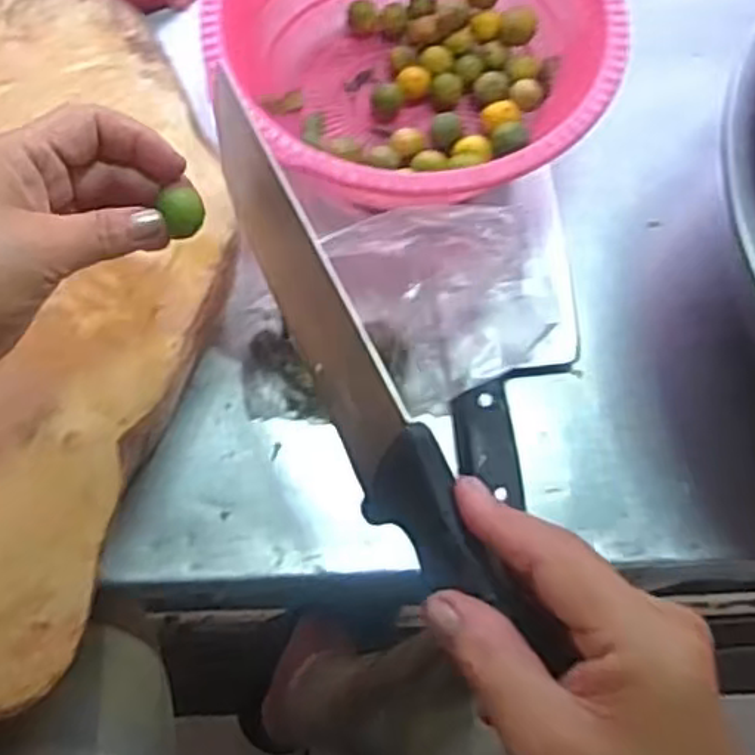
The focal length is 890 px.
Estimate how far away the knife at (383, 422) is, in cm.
36.3
